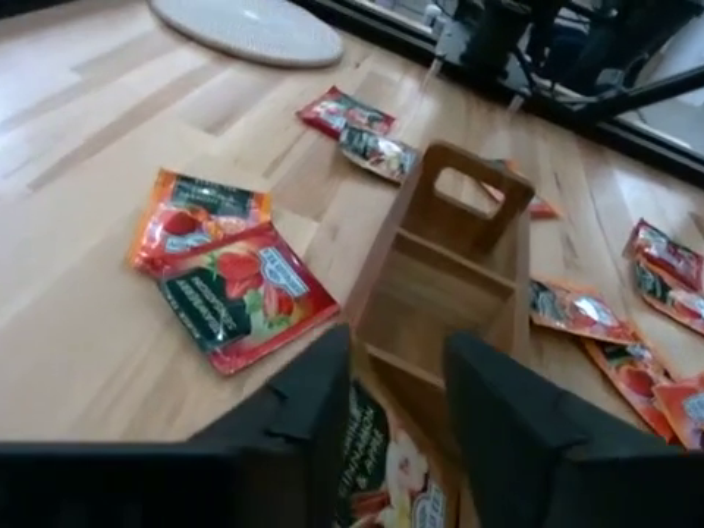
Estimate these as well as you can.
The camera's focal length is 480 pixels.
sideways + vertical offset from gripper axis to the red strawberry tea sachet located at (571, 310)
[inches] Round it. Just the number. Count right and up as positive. 5, -3
